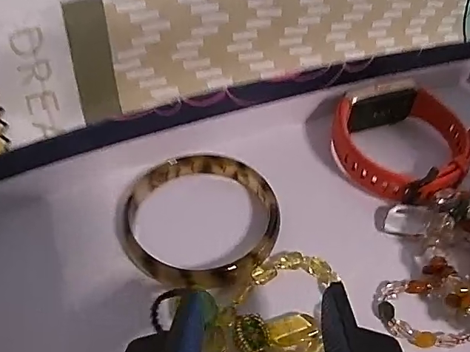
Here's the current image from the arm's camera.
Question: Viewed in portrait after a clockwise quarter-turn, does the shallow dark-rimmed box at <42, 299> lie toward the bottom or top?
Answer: top

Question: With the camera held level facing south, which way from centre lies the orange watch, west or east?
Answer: west

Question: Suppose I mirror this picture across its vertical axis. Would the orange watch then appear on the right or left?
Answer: left

